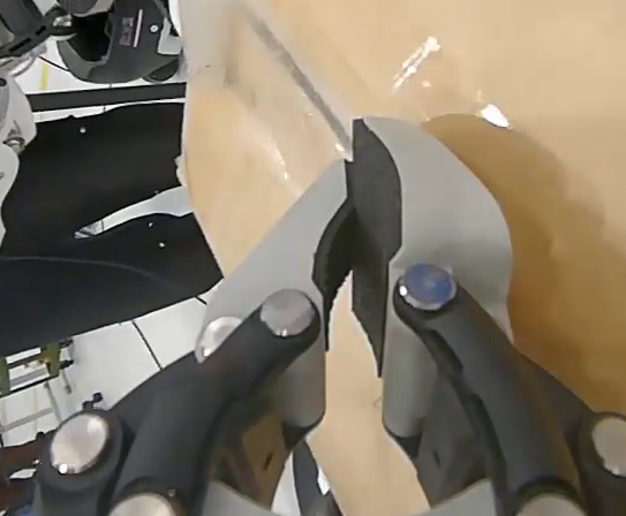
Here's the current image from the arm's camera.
i need the depth for the spot at pixel (6,120)
Use cm. Leave out the unit.

33.8

Could you work out the distance between the spot at pixel (259,344) and the spot at pixel (9,273)? Use cm. Leave out the unit.

76.0

How far from the spot at pixel (565,471) is the spot at pixel (6,120)? Use cm. Leave out the unit.

35.8

Less than 5.1 cm from the camera: is that where the spot at pixel (259,344) is?

no

Say which is nearer to the lens: the spot at pixel (9,273) or the spot at pixel (565,471).

spot at pixel (565,471)

Give me the depth of the spot at pixel (130,149). Use cm. Leave out the unit.

80.9

How far is the spot at pixel (422,280) from me, looking through this camera? Use cm. Leave out the unit.

8.2

Depth to the spot at pixel (75,308), please. Use cm. Leave out the unit.

80.0

